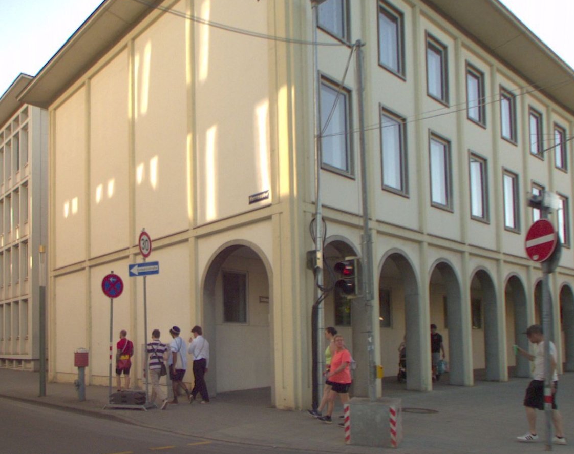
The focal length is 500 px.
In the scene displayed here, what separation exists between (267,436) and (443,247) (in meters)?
10.1

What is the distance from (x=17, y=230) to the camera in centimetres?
2630

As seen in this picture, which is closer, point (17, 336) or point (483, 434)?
point (483, 434)

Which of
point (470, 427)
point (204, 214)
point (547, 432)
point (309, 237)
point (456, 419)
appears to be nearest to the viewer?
point (547, 432)

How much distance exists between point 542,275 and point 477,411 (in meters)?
13.0

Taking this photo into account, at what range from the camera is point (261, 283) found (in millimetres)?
15069

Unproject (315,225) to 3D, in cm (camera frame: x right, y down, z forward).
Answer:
(48, -1, 1102)

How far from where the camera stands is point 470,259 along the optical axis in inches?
694

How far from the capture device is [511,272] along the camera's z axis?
19902mm

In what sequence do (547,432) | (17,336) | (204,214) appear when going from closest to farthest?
(547,432) → (204,214) → (17,336)

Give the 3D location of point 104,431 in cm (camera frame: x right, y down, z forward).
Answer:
(-311, 345, 777)

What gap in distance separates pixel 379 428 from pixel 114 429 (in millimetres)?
4435

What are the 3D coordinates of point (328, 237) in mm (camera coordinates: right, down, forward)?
(820, 263, 11997)

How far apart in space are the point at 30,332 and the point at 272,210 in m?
18.6

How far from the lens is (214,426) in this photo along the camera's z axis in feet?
27.6

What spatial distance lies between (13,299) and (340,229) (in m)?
21.3

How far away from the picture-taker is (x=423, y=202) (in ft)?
50.9

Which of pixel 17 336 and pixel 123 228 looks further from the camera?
pixel 17 336

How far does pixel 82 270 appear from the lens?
654 inches

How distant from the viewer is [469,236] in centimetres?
1778

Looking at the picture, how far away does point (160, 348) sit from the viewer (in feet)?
35.4

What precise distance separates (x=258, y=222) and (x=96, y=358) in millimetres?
8041

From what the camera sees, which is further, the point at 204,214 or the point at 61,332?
the point at 61,332
